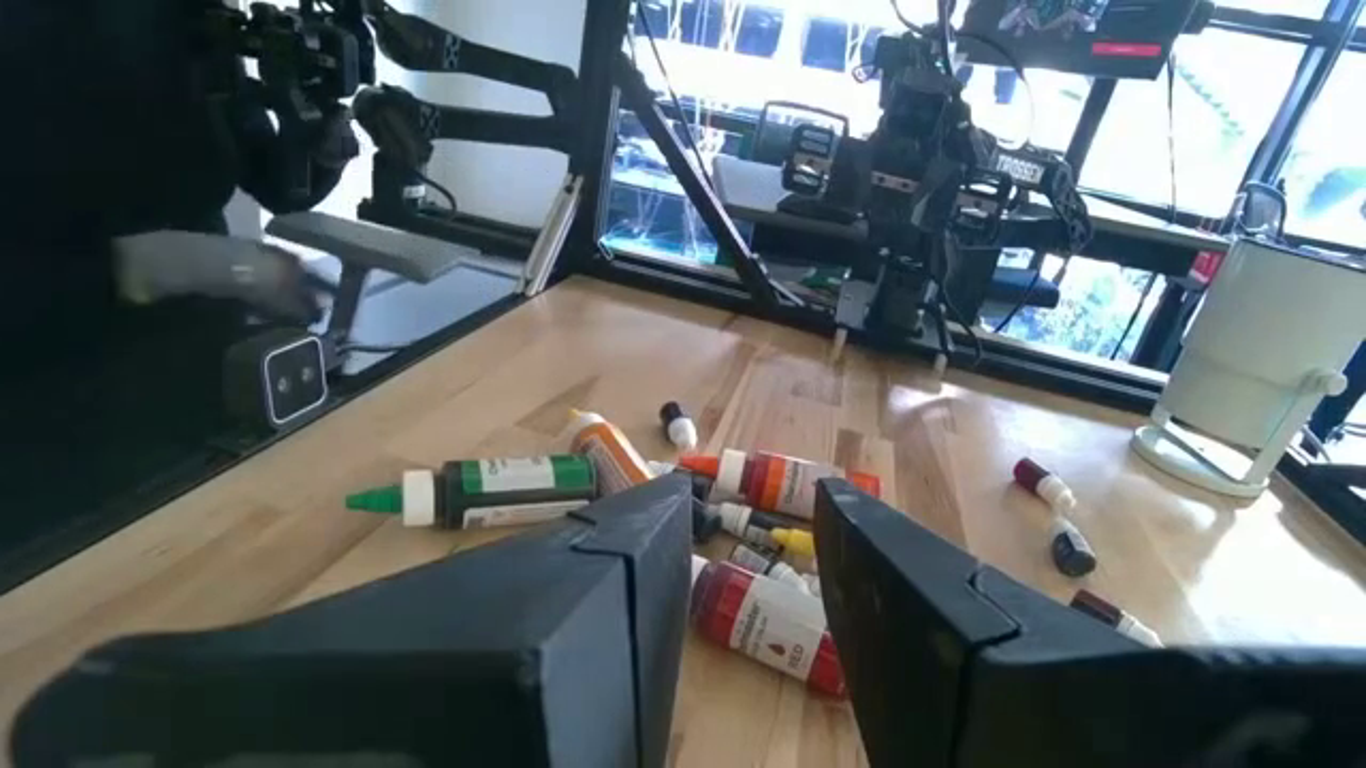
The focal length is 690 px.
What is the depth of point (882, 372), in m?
0.68
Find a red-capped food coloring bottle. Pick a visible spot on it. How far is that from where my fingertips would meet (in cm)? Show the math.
Where the fingertips would meet: at (763, 503), depth ~ 10.9 cm
Red-capped food coloring bottle: at (756, 617), depth ~ 29.9 cm
Forward = object depth - fingertip depth = 29.9 - 10.9 = 19.0 cm
Right of the fingertips ~ 1.6 cm
Down from the fingertips ~ 8.2 cm
Straight-line distance = sqrt(forward**2 + right**2 + down**2) = sqrt(19.0**2 + 1.6**2 + 8.2**2) = 20.8 cm
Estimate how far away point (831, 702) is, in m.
0.30
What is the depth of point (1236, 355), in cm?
54.2
